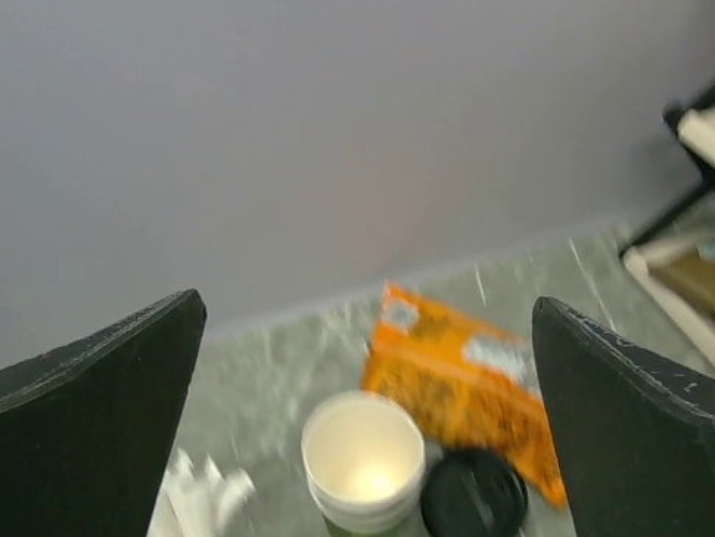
**Question:** Point (11, 378) or point (260, 11), farther from camera?
**Answer:** point (260, 11)

**Question:** Report the depth value at point (313, 350). (Unit: inches) Roughly is fine.
**Answer:** 26

**Question:** Please compare point (341, 492) and point (114, 170) and say which is nearer to the camera.
**Answer:** point (341, 492)

**Question:** Estimate the distance that separates point (214, 400) and point (552, 267). (Unit: inches) Roughly is fine.
**Answer:** 18

**Question:** the camera and point (552, 267) more than 20 in apart? Yes or no?
**Answer:** Yes

**Question:** Tell me the distance between point (313, 350) and point (11, 378). (Unit: inches) Roughly is fine.
**Answer:** 23

**Question:** how far away is point (214, 400) from the camera in this shot
(Unit: inches) Roughly is fine.
**Answer:** 25

**Question:** What distance separates point (341, 492) from point (260, 11)? (Unit: inches) Roughly is fine.
**Answer:** 15

